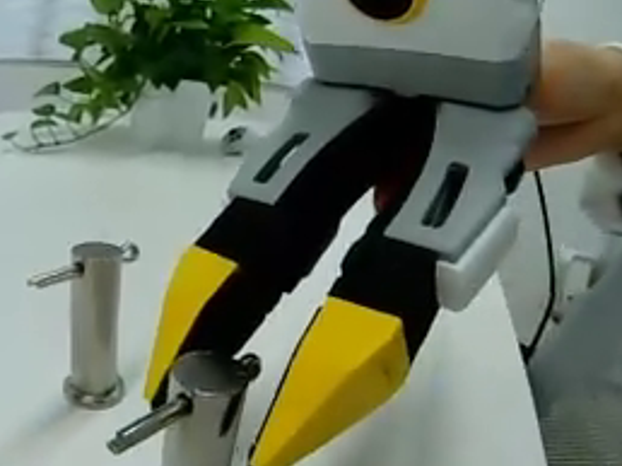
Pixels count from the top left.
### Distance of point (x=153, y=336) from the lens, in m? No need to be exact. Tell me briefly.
From the lens, point (x=153, y=336) is about 0.25 metres away.

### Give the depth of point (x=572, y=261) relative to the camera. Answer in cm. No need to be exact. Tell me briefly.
From the viewpoint of this photo, point (x=572, y=261) is 190 centimetres away.

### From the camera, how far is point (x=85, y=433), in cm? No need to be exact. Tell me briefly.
From the viewpoint of this photo, point (x=85, y=433) is 17 centimetres away.

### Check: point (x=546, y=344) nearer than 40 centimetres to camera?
Yes.

